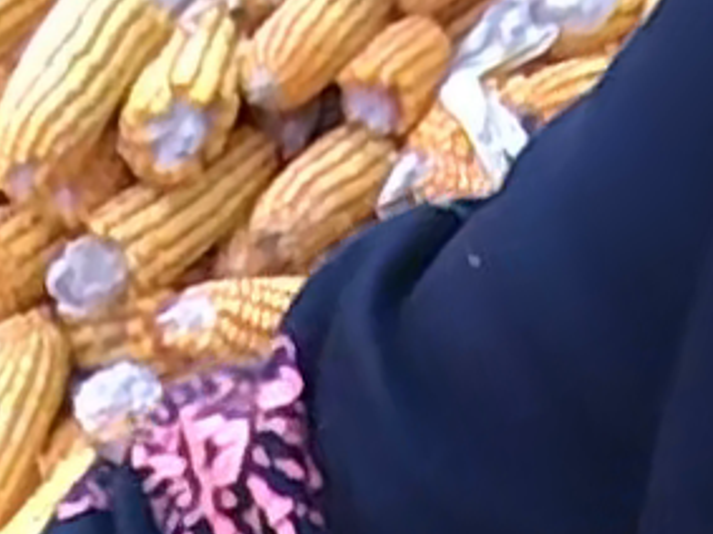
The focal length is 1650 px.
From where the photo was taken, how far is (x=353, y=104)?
0.733 meters

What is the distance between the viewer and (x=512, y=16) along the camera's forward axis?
761 mm

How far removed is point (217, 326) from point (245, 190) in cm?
7.8

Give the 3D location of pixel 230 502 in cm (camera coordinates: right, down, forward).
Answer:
(-2.2, 4.1, 28.3)

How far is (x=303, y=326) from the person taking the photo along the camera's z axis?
30.2cm

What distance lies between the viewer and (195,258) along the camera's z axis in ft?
2.311

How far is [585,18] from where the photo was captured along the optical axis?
30.06 inches

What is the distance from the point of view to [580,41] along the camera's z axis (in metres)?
0.762

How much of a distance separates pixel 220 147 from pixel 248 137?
0.020 m

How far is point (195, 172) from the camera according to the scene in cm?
68.5

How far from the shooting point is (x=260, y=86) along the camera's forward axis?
707 mm

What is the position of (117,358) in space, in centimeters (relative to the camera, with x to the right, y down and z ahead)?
(-10.1, 3.9, 69.3)

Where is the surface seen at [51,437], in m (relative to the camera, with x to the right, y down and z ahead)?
(-0.128, 0.072, 0.689)

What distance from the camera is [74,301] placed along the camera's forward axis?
0.671m
